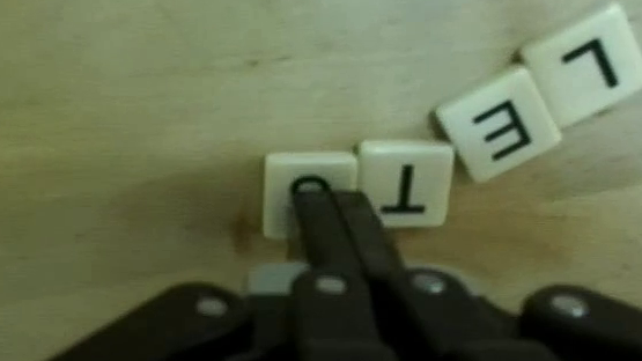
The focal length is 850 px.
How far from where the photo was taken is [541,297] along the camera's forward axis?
0.130 m

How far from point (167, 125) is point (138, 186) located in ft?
0.050

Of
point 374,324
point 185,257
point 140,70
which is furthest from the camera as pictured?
point 185,257

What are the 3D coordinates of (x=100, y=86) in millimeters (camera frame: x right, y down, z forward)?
(-43, -18, 161)

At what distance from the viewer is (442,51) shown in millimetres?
168

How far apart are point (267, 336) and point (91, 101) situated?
0.213 ft

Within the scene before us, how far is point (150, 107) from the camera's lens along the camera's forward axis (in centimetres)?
16.5

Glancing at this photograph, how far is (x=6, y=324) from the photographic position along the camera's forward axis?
0.607 ft

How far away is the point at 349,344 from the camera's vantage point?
0.352 ft

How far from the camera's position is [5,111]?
0.525ft

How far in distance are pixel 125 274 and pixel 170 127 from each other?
0.122 ft

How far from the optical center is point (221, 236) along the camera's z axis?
0.182 m

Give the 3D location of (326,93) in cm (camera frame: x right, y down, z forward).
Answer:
(0.1, -1.7, 16.9)

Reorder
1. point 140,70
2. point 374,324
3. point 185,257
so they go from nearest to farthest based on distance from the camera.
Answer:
1. point 374,324
2. point 140,70
3. point 185,257

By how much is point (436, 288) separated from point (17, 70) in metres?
0.087

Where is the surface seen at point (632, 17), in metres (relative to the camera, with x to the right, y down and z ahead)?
(0.057, -0.031, 0.171)

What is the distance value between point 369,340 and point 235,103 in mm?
71

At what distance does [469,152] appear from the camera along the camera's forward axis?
0.177 metres

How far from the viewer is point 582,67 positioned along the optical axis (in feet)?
0.564

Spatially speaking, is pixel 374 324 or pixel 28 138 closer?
pixel 374 324

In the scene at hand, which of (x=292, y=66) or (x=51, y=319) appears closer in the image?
(x=292, y=66)

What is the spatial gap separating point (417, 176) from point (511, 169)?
2.0 cm

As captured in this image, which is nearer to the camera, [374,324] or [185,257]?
[374,324]
